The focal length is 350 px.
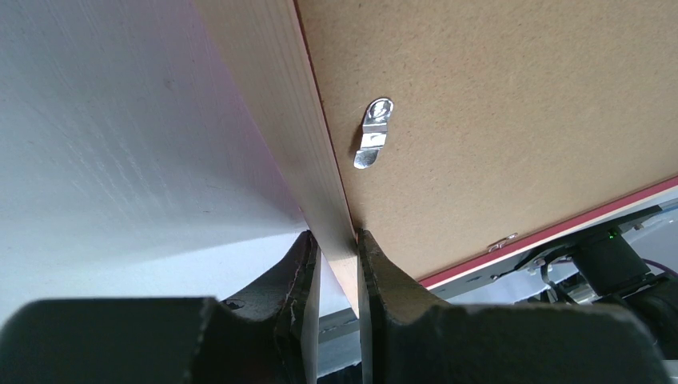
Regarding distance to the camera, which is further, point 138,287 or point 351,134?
point 138,287

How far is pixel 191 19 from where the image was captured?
71 millimetres

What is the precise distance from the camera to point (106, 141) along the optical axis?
0.289ft

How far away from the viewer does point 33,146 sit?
8.3cm

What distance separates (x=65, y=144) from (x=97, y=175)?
0.044 feet

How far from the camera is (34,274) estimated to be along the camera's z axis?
0.402 feet

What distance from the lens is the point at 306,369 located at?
0.244ft

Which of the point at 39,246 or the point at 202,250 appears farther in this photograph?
the point at 202,250

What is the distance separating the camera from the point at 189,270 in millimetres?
162

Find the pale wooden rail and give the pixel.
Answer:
(272,104)

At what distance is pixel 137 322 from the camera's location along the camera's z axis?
3.0cm

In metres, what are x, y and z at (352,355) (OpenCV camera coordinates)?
(0.028, 0.283, 0.603)

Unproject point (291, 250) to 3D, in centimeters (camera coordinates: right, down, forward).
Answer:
(-1.5, 1.8, 11.1)

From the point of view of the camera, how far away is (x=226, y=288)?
19.1cm

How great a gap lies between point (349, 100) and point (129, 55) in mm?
54

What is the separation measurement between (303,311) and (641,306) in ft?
1.47

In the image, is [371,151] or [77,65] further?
[371,151]

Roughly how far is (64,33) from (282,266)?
0.07 m
